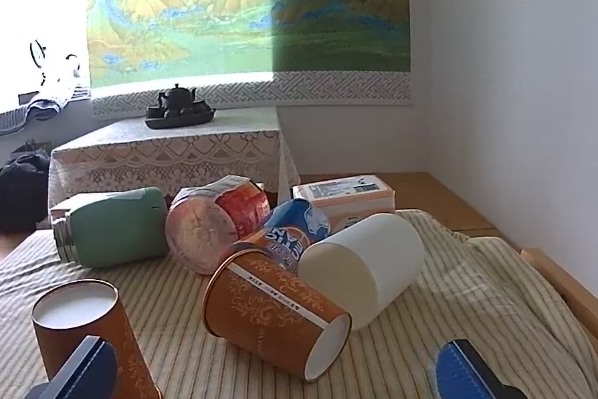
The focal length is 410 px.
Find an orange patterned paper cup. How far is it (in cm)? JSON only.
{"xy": [256, 305], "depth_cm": 26.4}
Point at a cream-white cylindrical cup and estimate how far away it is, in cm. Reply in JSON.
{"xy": [371, 260], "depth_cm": 29.3}
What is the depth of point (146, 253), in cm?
43.2
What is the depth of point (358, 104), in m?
1.78
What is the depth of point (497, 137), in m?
1.22
